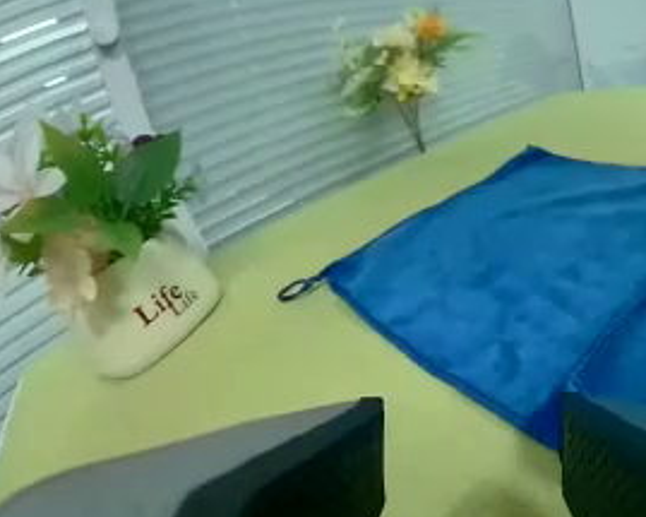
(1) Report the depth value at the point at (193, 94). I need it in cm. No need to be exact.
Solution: 44 centimeters
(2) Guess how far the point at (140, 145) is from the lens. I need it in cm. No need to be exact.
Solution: 29 centimeters
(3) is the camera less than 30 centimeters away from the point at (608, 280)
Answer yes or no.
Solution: Yes
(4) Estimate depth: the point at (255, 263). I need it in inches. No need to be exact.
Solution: 16 inches
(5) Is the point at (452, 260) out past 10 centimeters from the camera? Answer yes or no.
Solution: Yes
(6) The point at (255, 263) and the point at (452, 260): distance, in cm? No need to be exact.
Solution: 23 centimeters
